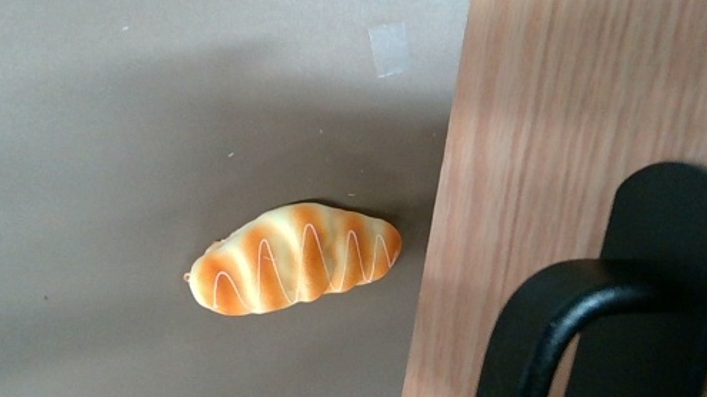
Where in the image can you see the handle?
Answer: <550, 362>
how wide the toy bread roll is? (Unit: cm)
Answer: 6
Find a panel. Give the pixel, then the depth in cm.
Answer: <566, 76>, 14 centimeters
